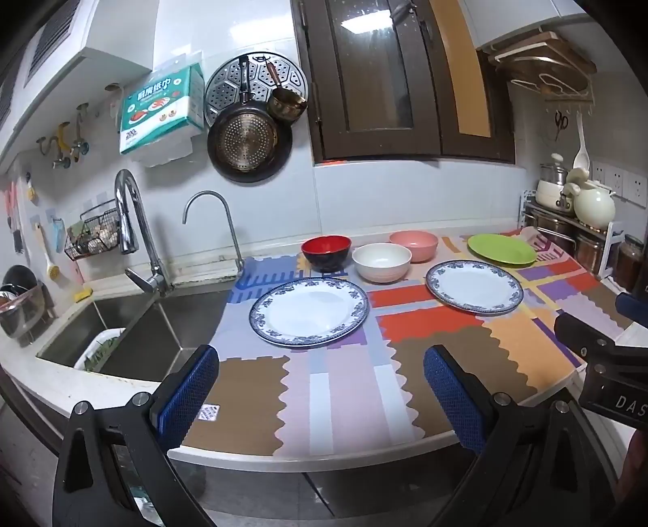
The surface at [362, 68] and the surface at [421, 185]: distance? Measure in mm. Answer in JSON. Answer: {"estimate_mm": 380}
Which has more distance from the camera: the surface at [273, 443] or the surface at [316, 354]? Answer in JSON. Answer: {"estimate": "surface at [316, 354]"}
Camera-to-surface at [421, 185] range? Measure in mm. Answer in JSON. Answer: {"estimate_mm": 619}
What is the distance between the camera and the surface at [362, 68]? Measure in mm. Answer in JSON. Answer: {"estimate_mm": 508}
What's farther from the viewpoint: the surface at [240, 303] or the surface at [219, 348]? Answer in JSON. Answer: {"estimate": "surface at [240, 303]"}
